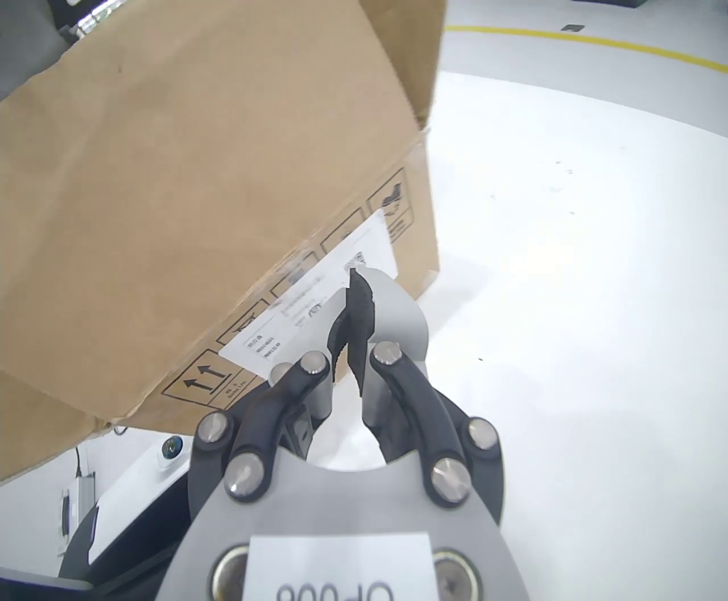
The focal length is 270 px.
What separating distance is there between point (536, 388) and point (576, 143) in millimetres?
311

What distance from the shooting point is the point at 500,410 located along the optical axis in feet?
0.702

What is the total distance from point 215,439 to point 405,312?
0.068 metres

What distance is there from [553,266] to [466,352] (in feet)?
0.404

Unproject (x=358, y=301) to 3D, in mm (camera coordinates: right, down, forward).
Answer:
(3, 3, 110)

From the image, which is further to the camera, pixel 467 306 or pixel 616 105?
pixel 616 105

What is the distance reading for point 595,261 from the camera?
0.242 metres

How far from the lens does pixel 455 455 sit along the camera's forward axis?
61 millimetres

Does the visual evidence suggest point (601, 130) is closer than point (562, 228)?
No

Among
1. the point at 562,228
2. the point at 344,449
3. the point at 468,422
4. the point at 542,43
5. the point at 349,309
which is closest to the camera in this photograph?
the point at 468,422

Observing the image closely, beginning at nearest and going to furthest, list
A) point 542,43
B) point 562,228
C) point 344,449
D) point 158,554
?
1. point 344,449
2. point 562,228
3. point 158,554
4. point 542,43

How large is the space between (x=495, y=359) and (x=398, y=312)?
0.600 feet

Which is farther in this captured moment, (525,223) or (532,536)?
(525,223)

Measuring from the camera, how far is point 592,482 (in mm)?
172

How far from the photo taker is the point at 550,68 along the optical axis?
137.6 cm

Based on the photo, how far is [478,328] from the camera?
251 millimetres

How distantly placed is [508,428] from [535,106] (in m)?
0.437

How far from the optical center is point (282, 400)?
75 mm

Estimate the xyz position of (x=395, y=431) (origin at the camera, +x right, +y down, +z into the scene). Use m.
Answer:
(0.013, 0.039, 0.077)

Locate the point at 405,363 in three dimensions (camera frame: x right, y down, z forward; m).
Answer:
(0.016, 0.021, 0.082)

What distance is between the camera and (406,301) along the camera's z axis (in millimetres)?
101

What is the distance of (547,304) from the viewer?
240 millimetres

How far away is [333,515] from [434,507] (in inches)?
0.81
